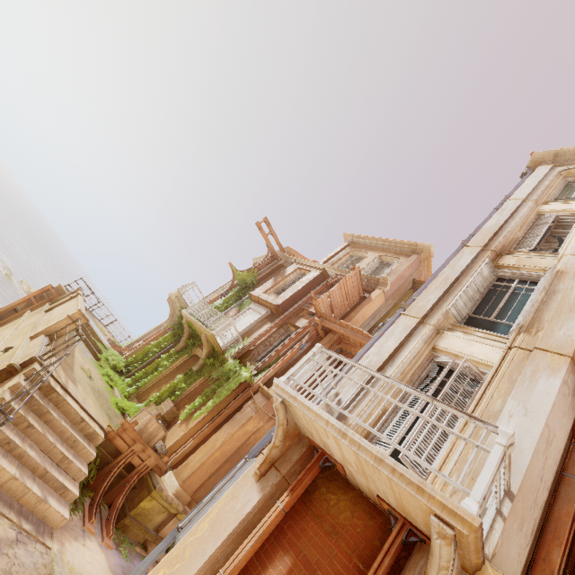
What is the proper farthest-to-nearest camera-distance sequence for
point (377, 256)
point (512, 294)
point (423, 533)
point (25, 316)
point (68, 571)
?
point (377, 256) > point (25, 316) > point (512, 294) > point (68, 571) > point (423, 533)

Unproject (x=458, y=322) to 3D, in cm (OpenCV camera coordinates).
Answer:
(428, 86, 719)

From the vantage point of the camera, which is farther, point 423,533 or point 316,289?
point 316,289

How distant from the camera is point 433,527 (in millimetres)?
2918

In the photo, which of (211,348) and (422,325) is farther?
(211,348)

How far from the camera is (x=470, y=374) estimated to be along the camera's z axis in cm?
604

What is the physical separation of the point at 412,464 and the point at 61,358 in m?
8.00

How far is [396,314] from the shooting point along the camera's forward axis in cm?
794

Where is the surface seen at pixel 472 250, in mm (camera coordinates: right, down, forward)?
(5795, -1170, 9023)

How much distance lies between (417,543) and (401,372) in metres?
2.97

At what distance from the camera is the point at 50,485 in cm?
609

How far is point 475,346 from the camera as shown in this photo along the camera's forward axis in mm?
6285

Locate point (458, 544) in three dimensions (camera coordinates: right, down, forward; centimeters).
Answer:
(178, 267, 298)

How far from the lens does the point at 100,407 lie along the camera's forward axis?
30.6ft

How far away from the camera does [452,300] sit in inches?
296

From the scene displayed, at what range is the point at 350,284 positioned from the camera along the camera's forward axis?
14.5m

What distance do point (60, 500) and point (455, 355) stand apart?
9.05 meters

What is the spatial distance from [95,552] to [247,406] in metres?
5.56

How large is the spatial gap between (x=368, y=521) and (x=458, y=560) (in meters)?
1.41

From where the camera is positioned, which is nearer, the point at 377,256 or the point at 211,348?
the point at 211,348

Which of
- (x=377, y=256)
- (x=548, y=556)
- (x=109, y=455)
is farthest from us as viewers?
(x=377, y=256)

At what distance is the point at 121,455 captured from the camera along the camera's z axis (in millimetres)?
8367

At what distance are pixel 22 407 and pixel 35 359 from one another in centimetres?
132
